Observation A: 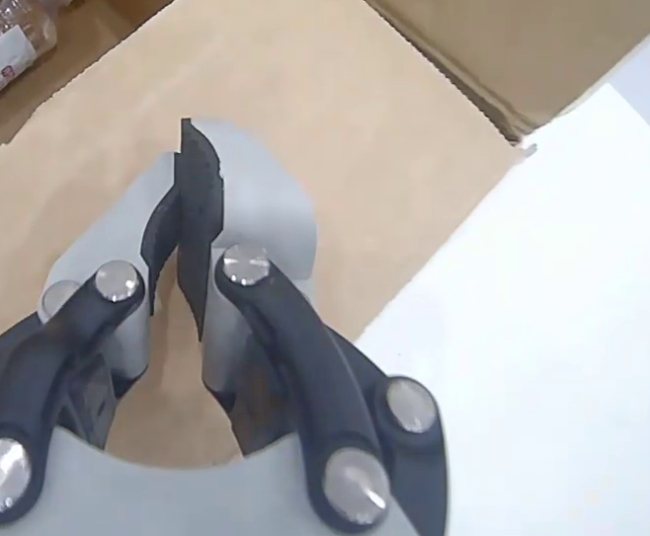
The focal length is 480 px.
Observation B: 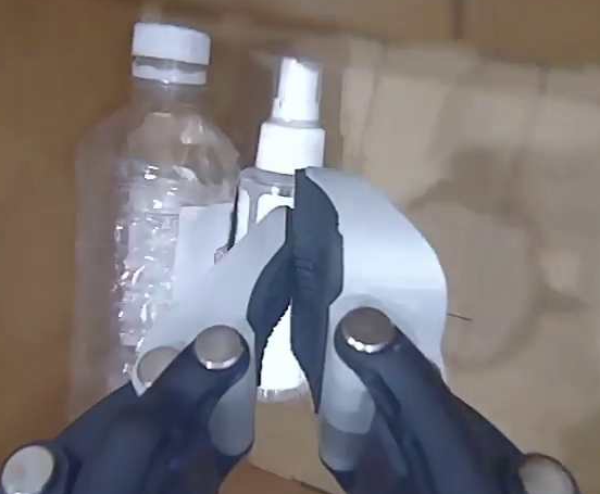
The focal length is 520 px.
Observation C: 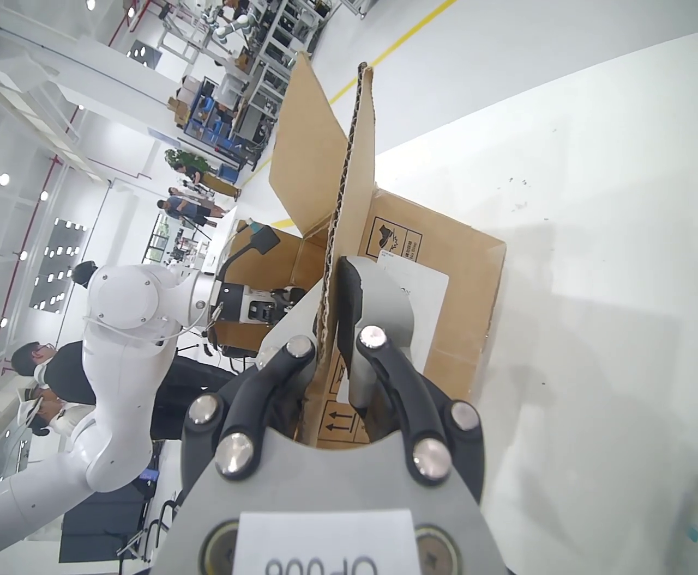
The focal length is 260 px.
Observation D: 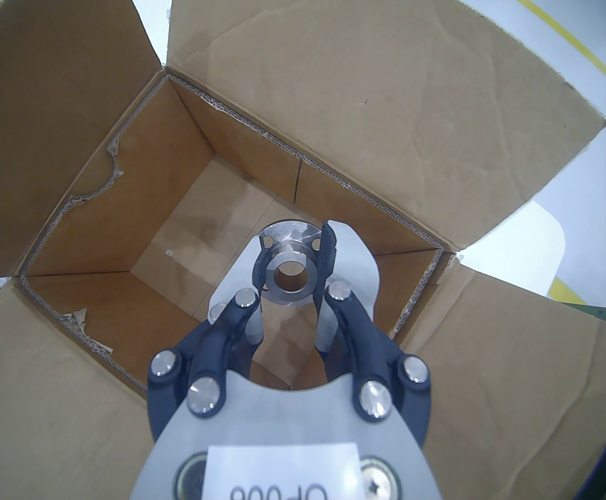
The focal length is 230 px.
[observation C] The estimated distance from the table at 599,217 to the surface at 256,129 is 598 cm.
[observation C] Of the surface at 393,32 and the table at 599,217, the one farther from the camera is the surface at 393,32.
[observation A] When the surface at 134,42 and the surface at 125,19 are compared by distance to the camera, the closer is the surface at 134,42.
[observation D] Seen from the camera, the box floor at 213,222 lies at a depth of 34 cm.
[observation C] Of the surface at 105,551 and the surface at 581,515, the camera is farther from the surface at 105,551.
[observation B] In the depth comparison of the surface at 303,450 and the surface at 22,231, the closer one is the surface at 22,231.
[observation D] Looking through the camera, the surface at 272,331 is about 33 cm away.
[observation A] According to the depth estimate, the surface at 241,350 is 9 cm from the camera.
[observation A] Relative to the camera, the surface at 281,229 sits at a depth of 10 cm.
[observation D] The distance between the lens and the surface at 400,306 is 19 cm.
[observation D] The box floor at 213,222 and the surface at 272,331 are 18 cm apart.
